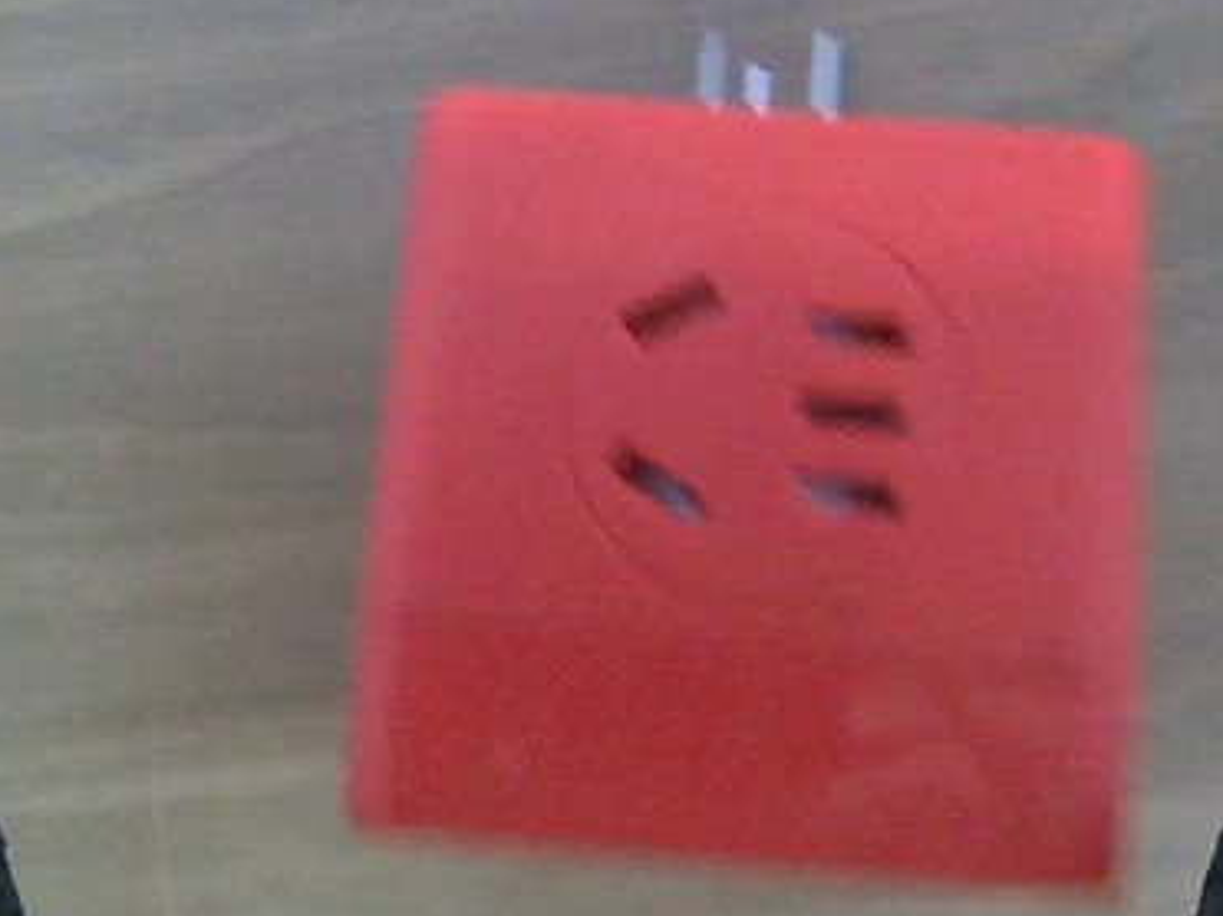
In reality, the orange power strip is 2.3 inches wide.
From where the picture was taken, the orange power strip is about 3.8 inches away.
